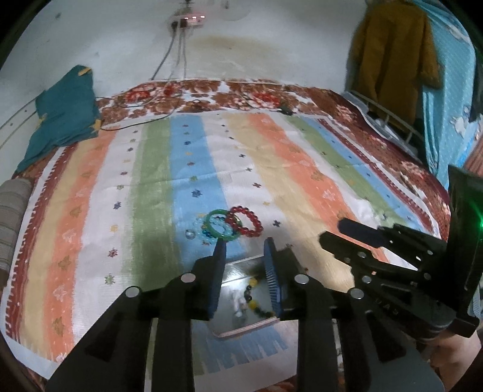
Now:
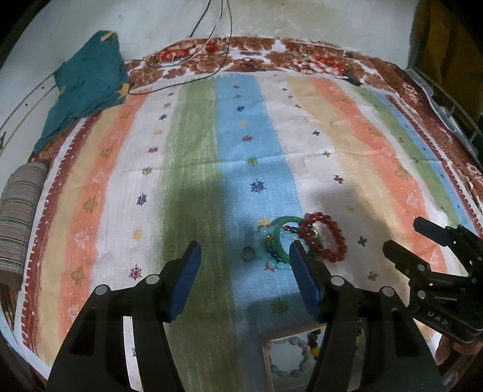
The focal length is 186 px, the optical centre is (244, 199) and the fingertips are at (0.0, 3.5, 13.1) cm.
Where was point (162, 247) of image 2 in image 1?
[132, 233]
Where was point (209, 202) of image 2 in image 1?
[164, 205]
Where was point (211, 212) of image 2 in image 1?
[165, 211]
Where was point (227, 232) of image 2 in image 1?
[176, 222]
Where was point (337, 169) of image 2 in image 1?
[257, 179]
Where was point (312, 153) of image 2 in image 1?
[238, 170]
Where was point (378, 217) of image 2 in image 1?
[291, 207]
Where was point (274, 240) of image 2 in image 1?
[208, 225]
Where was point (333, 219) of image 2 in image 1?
[251, 210]
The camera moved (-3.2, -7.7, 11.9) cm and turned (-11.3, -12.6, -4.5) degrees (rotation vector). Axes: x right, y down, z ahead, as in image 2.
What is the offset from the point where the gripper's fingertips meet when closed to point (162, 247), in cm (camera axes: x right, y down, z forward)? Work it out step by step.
Match in image 1: (132, 233)
Lens distortion: large, but it has little effect on this depth
With the camera's turn undone = (132, 233) rotated by (11.3, 12.6, 4.5) degrees = (182, 188)
Disparity in y = 188 - 247 = -59 px
Pixels from centre = 188 - 199 = -11 px
Depth = (focal length * move down - pixels from centre * move ahead) / disparity = (186 * (-7.7) - (-11) * 11.9) / (-59) = (-1432.2 - (-130.9)) / (-59) = -1301.3 / (-59) = 22.1 cm
Right of the camera: about -10.8 cm
Down from the camera: about 6.3 cm
Offset = (right, down, depth) - fingertips = (-10.8, 6.3, 22.1) - (0.0, 3.5, 13.1) = (-10.8, 2.8, 9.0) cm
Would closing now pinch that exact spot? no
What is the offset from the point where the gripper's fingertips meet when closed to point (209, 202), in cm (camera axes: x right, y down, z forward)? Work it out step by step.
Match in image 1: (164, 205)
Lens distortion: small
With the camera's turn undone = (164, 205) rotated by (11.3, 12.6, 4.5) degrees = (209, 164)
Disparity in y = 164 - 202 = -38 px
Pixels from centre = 164 - 199 = -35 px
Depth = (focal length * move down - pixels from centre * move ahead) / disparity = (186 * (-7.7) - (-35) * 11.9) / (-38) = (-1432.2 - (-416.5)) / (-38) = -1015.7 / (-38) = 26.7 cm
Right of the camera = (x - centre x) * depth / focal length = (209 - 244) * 26.7 / 186 = -5.0 cm
Down from the camera = (y - centre y) * depth / focal length = (202 - 199) * 26.7 / 186 = 0.4 cm
Offset = (right, down, depth) - fingertips = (-5.0, 0.4, 26.7) - (0.0, 3.5, 13.1) = (-5.0, -3.1, 13.6) cm
Would closing now pinch that exact spot? no
